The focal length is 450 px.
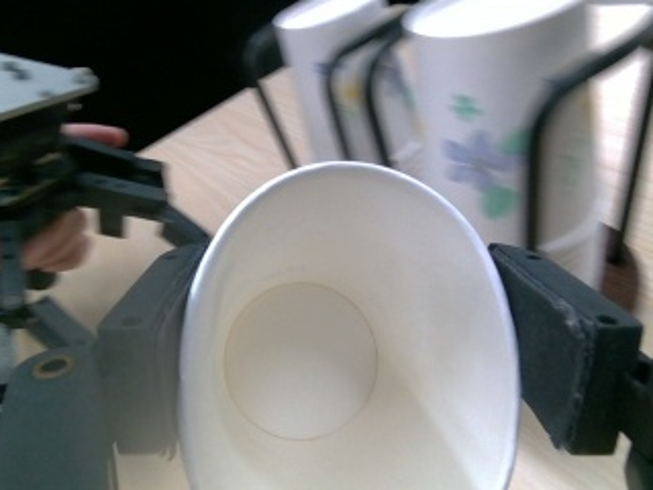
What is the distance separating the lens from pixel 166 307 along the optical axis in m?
0.072

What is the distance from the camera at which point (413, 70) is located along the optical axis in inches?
5.78

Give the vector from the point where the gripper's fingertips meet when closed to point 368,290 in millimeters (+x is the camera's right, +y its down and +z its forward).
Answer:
(7, 6, 8)

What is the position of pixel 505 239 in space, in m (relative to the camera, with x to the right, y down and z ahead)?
(0.064, -0.002, 0.162)

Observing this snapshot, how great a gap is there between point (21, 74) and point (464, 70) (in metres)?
0.183

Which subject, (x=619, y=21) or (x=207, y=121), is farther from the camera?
(x=207, y=121)

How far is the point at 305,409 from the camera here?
0.129 meters

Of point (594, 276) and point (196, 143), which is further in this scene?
point (196, 143)

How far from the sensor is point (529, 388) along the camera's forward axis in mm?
85

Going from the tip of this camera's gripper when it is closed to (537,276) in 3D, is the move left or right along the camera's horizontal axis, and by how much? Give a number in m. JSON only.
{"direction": "right", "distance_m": 0.035}

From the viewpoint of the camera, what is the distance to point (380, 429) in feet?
0.384

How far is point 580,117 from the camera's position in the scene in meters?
0.142

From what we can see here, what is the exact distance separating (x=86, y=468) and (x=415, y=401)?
0.082 meters

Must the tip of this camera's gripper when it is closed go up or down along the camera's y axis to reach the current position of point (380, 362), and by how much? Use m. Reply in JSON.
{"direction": "down", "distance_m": 0.028}

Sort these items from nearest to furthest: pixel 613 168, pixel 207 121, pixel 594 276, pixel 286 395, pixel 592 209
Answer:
pixel 286 395 < pixel 592 209 < pixel 594 276 < pixel 613 168 < pixel 207 121

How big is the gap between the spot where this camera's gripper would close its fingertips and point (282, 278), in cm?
2.0

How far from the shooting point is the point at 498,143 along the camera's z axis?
14.1cm

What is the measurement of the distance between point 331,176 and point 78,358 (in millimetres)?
53

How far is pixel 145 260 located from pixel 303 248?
0.917ft

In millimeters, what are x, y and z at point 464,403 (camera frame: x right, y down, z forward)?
(28, 33, 93)

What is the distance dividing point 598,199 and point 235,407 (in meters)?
0.146

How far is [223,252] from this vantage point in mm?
81

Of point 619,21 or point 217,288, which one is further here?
point 619,21

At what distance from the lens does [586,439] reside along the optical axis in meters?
0.074

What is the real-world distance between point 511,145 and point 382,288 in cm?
6.5

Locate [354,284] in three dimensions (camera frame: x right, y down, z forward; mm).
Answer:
(7, 11, 123)

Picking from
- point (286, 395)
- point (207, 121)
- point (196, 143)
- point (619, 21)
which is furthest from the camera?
point (207, 121)
